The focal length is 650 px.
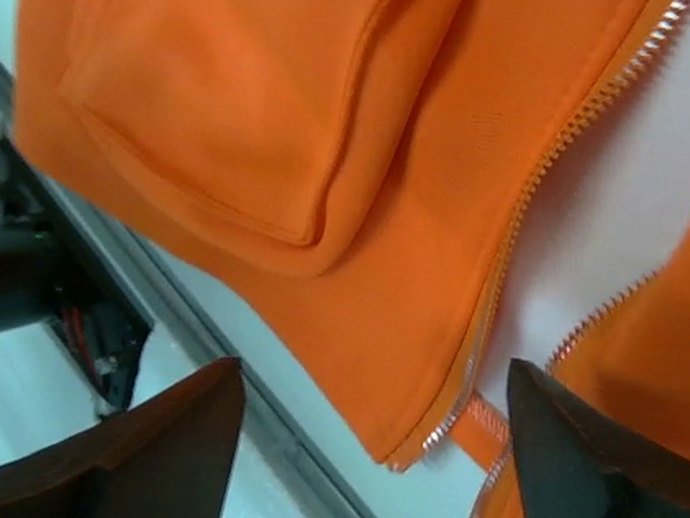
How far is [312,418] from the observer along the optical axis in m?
0.270

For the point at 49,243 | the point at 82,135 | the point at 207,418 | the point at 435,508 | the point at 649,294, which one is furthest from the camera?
the point at 49,243

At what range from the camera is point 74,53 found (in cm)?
27.9

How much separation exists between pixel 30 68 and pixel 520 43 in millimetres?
224

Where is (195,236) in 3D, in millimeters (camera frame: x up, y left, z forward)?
(9, 59, 264)

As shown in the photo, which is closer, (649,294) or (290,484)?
(649,294)

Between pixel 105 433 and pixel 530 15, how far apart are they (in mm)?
133

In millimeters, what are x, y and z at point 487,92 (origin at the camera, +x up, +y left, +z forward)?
(44, -38, 170)

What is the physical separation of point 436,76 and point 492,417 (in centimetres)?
10.4

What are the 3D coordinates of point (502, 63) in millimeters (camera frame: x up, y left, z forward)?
(51, -41, 166)

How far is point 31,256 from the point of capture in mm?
386

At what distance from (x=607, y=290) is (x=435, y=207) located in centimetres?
5.5

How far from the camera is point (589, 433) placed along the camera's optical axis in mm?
94

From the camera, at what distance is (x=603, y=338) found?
0.514ft

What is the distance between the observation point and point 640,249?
0.504ft

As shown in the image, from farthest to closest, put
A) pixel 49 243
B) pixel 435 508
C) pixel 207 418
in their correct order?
pixel 49 243 → pixel 435 508 → pixel 207 418

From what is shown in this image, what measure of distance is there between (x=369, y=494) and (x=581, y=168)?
0.156 meters

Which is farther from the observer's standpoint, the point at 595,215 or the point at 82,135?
the point at 82,135

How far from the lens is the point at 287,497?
0.290 m

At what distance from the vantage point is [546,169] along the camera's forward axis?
0.549 feet

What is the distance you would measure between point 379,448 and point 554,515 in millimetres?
129

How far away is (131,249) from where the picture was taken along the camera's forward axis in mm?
362

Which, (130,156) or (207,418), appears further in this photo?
(130,156)
